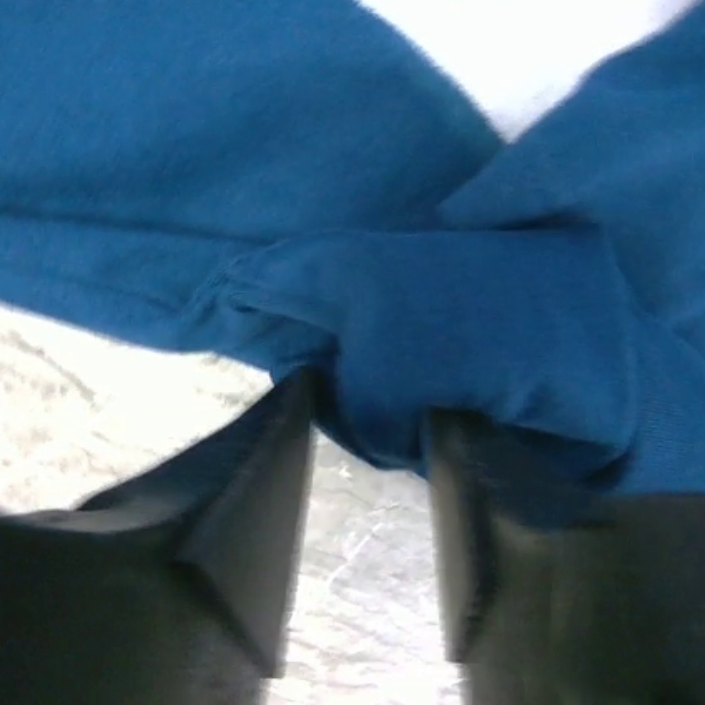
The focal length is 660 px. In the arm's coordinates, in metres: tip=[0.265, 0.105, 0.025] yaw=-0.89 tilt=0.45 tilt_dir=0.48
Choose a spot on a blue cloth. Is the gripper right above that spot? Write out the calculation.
Blue cloth: pixel (125, 118)
Spot straight below the gripper: (368, 383)
Gap right in the picture: about -0.046 m
Gap up in the picture: about 0.059 m
Picture right, in the arm's axes = (cos(yaw), sin(yaw)) = (cos(-0.89), sin(-0.89)) = (0.629, -0.777)
Picture up, in the arm's axes = (-sin(yaw), cos(yaw)) = (0.777, 0.629)
Move = gap right * picture right + gap up * picture up = -0.046 * (0.629, -0.777) + 0.059 * (0.777, 0.629) = (0.017, 0.073) m
New position = tip + move = (0.265, 0.105) + (0.017, 0.073) = (0.282, 0.178) m
Length of the move = sqrt(0.017^2 + 0.073^2) = 0.075 m
Lined up (within 0.02 m)? 0.075 >= 0.02, so no
